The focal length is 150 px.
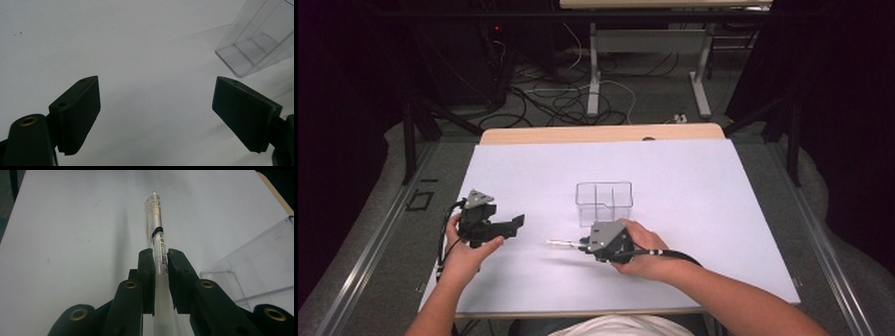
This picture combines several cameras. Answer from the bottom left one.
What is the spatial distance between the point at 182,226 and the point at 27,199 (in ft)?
0.631

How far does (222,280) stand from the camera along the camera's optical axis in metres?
0.152

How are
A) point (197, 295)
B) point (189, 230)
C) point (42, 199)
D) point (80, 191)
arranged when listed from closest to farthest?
point (197, 295), point (42, 199), point (80, 191), point (189, 230)

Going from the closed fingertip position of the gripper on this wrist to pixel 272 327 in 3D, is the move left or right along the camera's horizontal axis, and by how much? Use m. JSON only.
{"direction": "right", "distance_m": 0.033}

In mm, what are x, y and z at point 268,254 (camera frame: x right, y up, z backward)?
(91, -1, -112)

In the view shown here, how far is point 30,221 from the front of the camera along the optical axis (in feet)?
0.504

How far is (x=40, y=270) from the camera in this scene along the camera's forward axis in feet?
0.440

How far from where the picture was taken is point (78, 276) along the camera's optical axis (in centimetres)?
14.1

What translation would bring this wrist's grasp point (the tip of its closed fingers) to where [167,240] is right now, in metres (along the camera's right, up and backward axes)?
(0.018, 0.022, -0.083)

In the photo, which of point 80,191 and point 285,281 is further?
point 80,191

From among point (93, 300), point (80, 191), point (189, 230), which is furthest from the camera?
point (189, 230)

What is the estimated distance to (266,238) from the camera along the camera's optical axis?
0.113 meters

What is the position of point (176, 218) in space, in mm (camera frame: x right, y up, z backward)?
(44, 51, -222)

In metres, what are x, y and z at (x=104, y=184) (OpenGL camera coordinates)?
(-0.060, 0.096, -0.212)

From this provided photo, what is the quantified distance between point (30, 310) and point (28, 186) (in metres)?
0.144

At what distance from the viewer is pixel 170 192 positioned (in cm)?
25.0

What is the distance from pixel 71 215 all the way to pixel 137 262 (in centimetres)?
9.2

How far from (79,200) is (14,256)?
0.094 meters

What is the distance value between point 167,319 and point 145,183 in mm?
221

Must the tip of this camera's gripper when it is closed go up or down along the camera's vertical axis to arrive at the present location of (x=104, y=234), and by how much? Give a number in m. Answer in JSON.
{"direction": "up", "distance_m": 0.027}

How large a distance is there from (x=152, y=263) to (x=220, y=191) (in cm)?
29.2

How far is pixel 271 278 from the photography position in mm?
110

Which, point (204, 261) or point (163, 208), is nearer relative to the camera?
point (204, 261)

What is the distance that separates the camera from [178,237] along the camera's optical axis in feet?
0.669

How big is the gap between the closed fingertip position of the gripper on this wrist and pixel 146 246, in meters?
0.069

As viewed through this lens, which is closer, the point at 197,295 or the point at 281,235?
the point at 197,295

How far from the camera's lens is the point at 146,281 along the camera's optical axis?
0.074 meters
